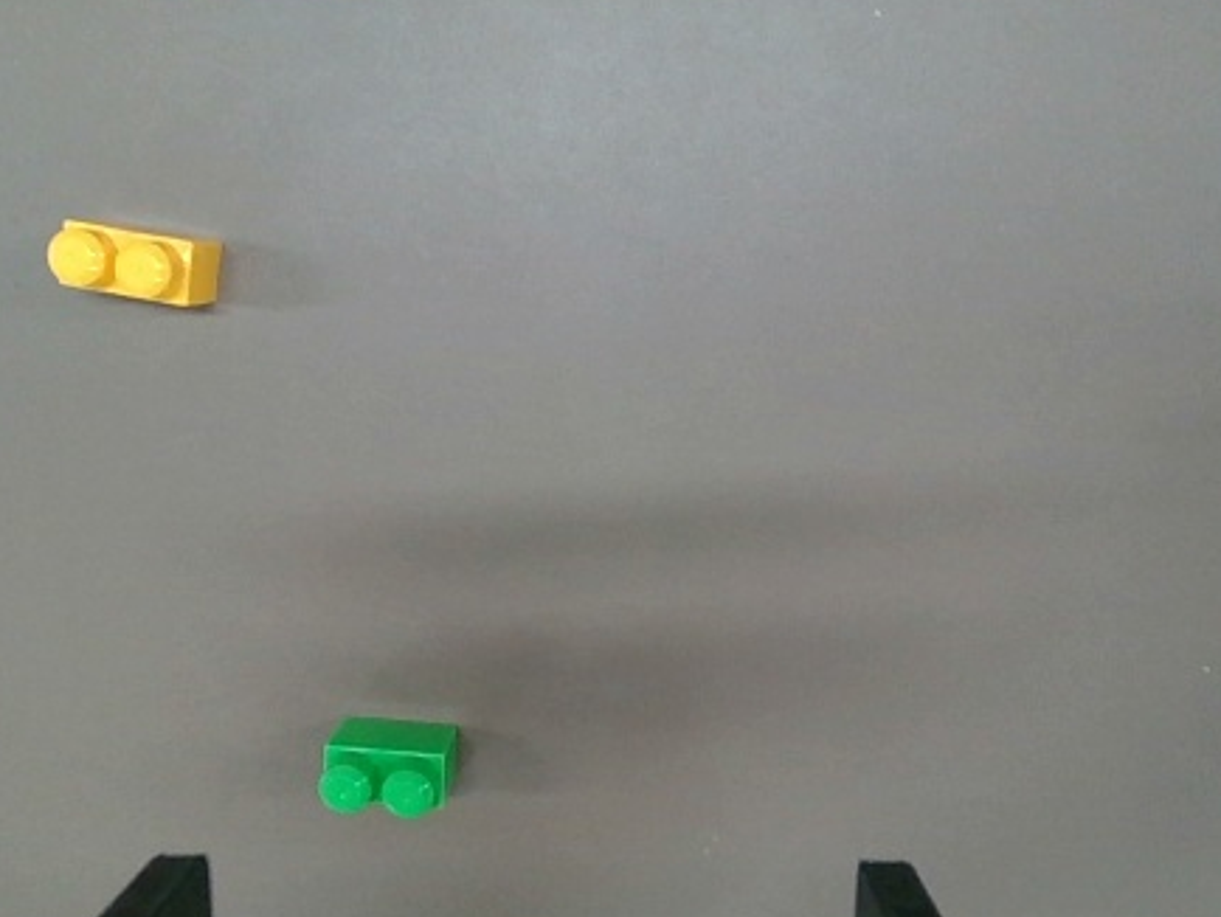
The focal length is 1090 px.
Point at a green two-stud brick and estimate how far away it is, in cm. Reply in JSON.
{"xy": [384, 760], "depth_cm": 55.6}
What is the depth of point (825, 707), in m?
0.585
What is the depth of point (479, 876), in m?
0.608
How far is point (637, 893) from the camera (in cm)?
60.8
